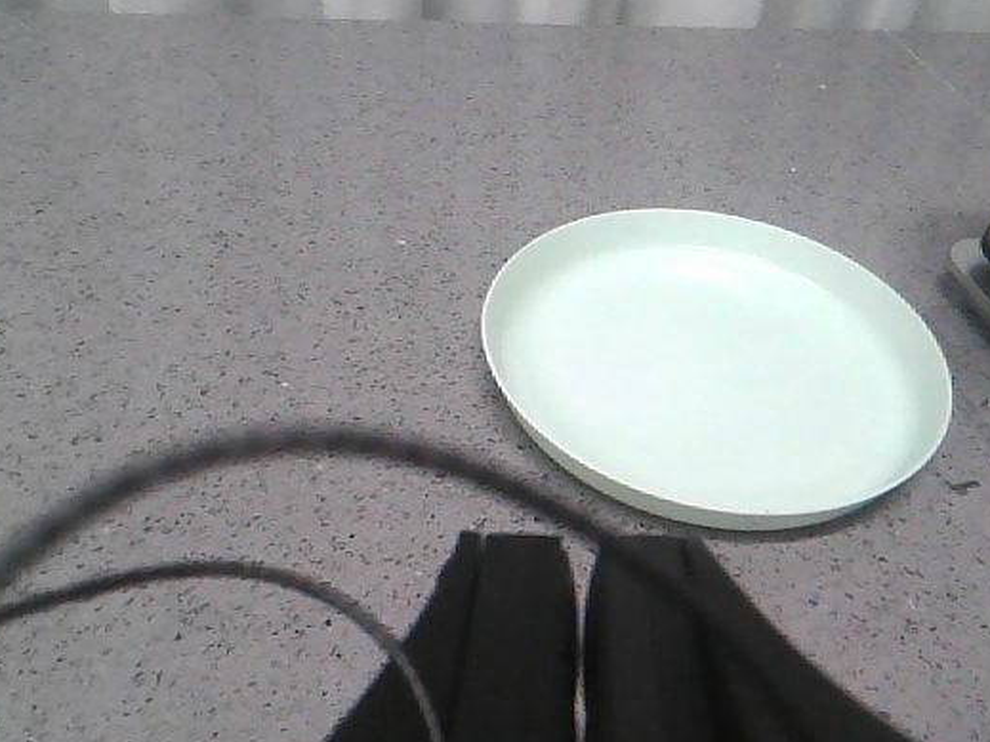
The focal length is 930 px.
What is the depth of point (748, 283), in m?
0.427
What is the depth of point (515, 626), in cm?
9.5
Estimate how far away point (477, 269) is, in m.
0.420
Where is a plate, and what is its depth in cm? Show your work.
Position in the image: (710, 367)
Endpoints: (484, 312), (945, 427)
Size in pixels = sqrt((945 - 484)^2 + (427 - 312)^2) = 475 px
Physical size ≈ 17.7 cm
Distance = focal length * physical size / size in pixels = 930 * 17.7 / 475 = 34.7 cm
